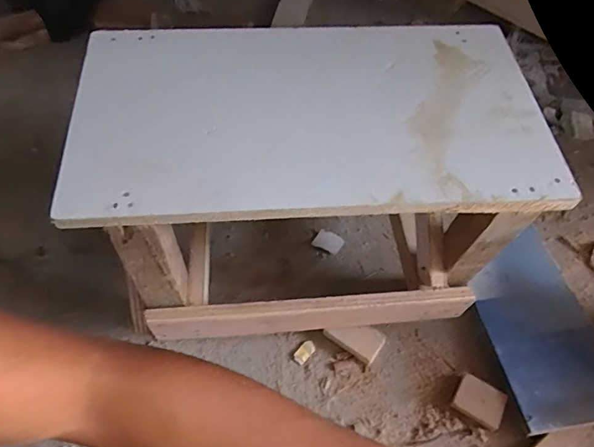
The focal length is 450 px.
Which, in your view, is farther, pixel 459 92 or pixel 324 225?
pixel 324 225

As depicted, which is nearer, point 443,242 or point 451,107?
point 451,107

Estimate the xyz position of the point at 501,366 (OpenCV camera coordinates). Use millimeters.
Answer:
(244, 170, 531)

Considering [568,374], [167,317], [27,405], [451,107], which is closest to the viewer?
[27,405]

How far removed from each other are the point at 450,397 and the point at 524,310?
0.154 meters

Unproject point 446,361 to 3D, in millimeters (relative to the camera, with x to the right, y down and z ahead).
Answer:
(187, 173, 561)

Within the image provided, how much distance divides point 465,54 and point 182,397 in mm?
419

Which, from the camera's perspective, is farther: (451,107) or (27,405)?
(451,107)

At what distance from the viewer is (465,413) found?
51.8 cm

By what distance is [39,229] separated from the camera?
0.641 m

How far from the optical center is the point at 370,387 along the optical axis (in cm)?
54.1

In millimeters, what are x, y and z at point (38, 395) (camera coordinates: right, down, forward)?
(-130, 86, 225)

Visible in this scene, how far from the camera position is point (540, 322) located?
22.46 inches

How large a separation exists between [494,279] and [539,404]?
16.3cm

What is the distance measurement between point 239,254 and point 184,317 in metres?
0.175

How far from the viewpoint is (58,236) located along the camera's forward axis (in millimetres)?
624

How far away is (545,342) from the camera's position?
55.2 cm

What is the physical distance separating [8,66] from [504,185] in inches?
34.71

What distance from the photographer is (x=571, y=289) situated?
0.610 metres

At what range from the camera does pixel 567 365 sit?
0.533 m

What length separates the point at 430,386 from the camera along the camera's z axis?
54.6 centimetres

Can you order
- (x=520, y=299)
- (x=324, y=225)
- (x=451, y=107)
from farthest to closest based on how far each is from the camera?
(x=324, y=225) > (x=520, y=299) > (x=451, y=107)

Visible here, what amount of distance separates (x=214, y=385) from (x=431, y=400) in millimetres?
354
